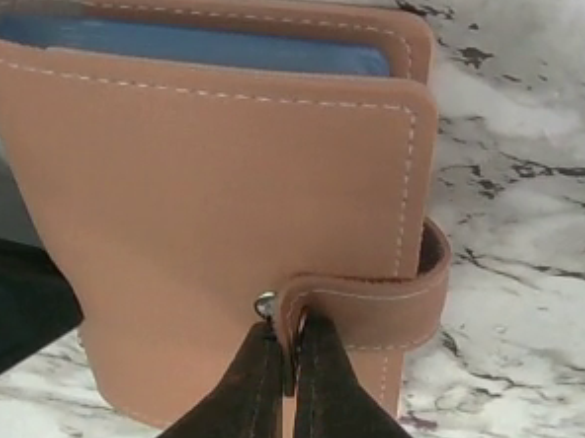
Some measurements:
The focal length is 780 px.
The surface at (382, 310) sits 140 millimeters from the camera.
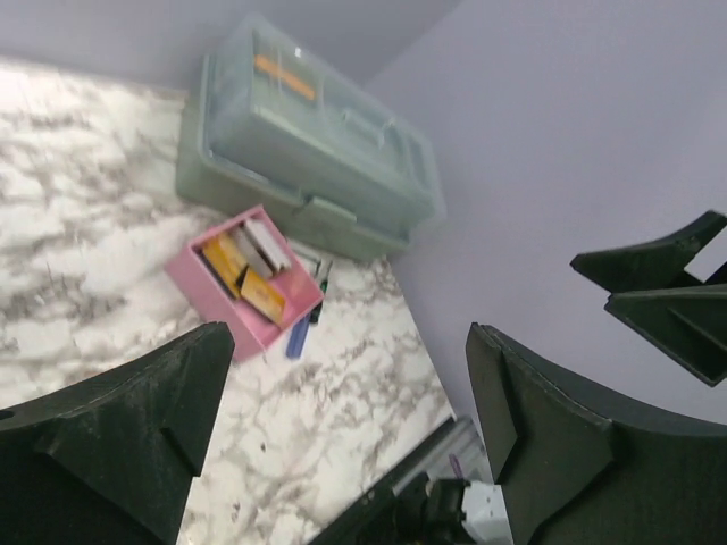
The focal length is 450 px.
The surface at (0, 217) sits 481 millimeters from the camera.
